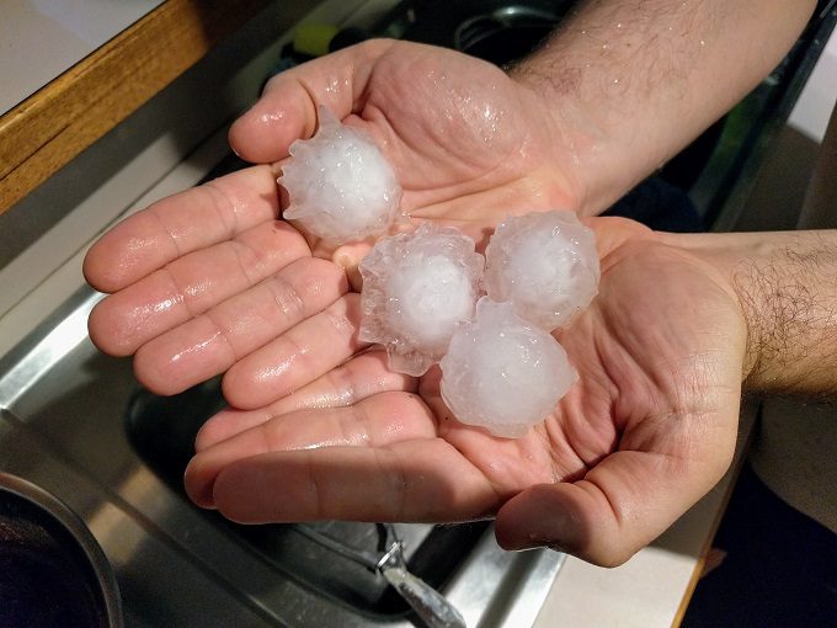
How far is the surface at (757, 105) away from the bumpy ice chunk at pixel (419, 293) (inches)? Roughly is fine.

8in

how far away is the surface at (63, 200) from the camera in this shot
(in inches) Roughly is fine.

14in

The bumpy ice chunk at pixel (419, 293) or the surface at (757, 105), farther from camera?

the surface at (757, 105)

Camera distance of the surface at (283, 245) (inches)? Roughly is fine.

13in

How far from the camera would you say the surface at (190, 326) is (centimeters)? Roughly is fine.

30cm

